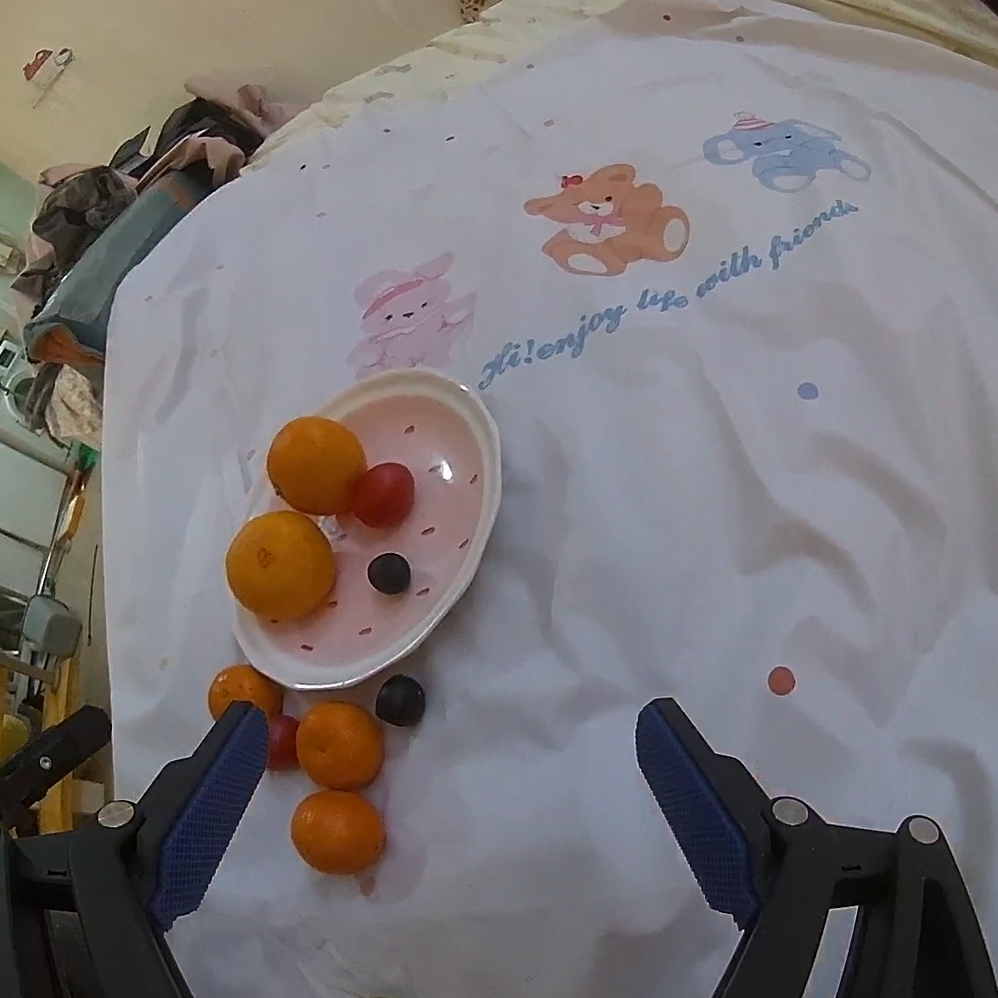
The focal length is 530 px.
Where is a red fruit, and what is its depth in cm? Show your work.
Location: (386, 493)
Edges: (383, 463), (383, 527)
Span in pixels = 527 - 463 = 64 px
Actual span ≈ 3.6 cm
Distance = focal length × actual span / span in pixels = 530 × 3.6 / 64 = 29.8 cm
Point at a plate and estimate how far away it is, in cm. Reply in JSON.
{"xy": [419, 420], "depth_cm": 31.3}
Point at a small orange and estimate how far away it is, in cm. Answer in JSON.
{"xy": [334, 830], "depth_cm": 20.5}
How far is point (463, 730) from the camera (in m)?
0.225
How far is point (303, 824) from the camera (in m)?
0.210
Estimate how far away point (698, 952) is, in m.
0.132
